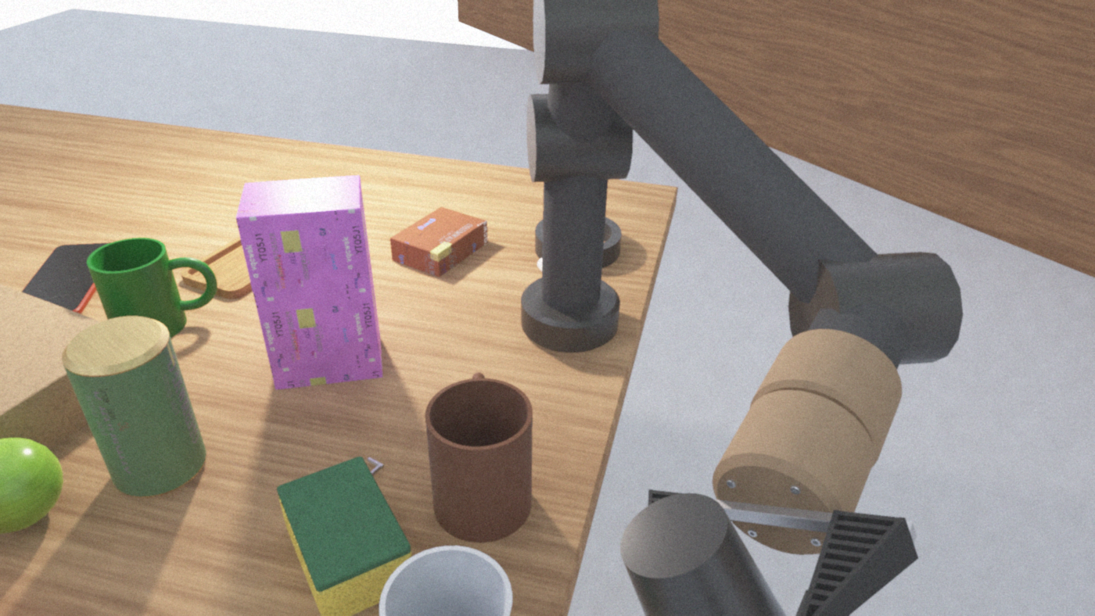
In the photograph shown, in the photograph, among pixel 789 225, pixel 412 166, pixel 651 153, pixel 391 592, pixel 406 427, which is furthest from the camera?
pixel 651 153

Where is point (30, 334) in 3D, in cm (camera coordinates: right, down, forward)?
(-43.0, 2.2, 64.0)

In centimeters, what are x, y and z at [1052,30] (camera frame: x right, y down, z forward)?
(166.1, -91.4, 252.9)

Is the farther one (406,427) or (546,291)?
(546,291)

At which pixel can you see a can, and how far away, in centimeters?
(136, 404), 51.8 centimeters

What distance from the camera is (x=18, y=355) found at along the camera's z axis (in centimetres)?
61.7

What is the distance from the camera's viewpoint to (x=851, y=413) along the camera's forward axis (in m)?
0.40

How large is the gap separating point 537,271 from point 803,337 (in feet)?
1.42

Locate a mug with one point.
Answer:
[480, 475]

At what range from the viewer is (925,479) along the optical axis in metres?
1.86

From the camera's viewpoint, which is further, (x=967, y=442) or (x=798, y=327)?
(x=967, y=442)

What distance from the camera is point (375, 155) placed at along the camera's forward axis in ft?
3.60

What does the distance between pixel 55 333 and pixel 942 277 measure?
0.68 meters

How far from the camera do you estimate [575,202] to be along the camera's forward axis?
2.140ft

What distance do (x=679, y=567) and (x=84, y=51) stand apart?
215.73 inches

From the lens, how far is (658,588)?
0.994 ft

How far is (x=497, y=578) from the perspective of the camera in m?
0.43

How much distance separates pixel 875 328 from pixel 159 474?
494mm

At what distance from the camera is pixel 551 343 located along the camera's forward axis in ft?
2.35
